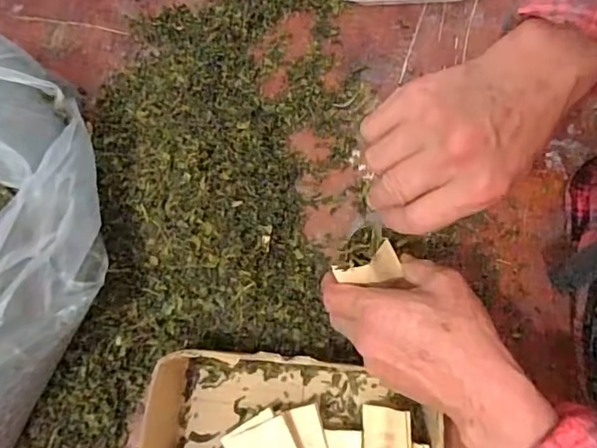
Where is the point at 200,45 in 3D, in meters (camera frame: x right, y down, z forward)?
(-0.102, -0.189, 0.535)

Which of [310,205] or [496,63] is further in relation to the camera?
[310,205]

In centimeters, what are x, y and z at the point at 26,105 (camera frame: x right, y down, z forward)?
(-22.9, -10.3, 44.5)

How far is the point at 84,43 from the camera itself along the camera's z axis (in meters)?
0.576

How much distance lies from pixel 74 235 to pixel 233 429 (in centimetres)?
21.1

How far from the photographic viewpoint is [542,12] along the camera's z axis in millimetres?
273

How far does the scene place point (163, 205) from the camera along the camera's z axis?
453 mm

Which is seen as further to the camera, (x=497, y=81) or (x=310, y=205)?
(x=310, y=205)

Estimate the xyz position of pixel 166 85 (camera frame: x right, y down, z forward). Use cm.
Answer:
(-13.2, -14.2, 52.1)

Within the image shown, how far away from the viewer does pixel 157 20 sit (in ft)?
1.859

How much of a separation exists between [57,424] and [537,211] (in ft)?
1.574

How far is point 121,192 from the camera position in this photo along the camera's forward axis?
18.78 inches

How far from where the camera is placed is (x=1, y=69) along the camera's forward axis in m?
0.441

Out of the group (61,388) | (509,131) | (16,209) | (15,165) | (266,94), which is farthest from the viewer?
(266,94)

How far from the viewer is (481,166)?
0.265 metres

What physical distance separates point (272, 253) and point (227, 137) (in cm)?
11.8

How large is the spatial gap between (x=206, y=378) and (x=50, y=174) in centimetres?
22.0

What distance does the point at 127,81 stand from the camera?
0.546 m

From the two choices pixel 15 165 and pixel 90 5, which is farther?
pixel 90 5

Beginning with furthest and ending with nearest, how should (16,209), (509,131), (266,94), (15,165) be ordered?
(266,94)
(15,165)
(16,209)
(509,131)

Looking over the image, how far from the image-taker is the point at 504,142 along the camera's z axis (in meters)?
0.269

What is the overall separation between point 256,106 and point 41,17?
0.909ft

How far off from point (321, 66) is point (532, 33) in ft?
0.935
